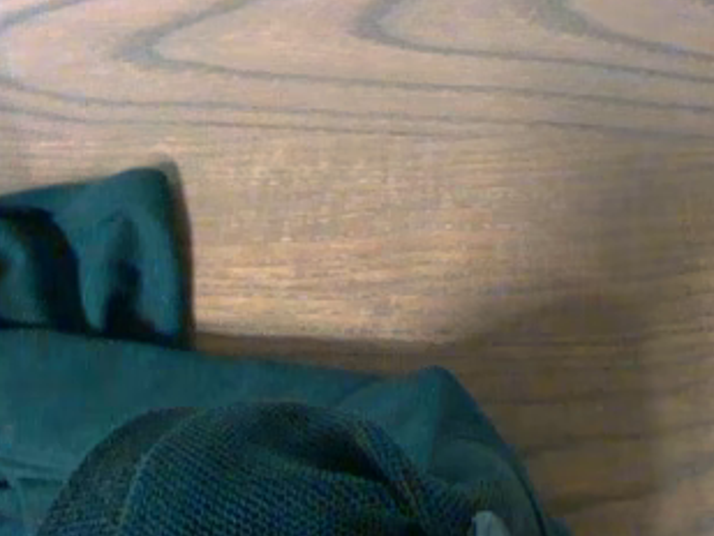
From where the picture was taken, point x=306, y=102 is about 40.2 centimetres away.
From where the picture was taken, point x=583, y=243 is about 33.8 centimetres away.
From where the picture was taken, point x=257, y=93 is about 41.2 centimetres away.
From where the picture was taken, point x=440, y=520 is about 9.6 centimetres away.
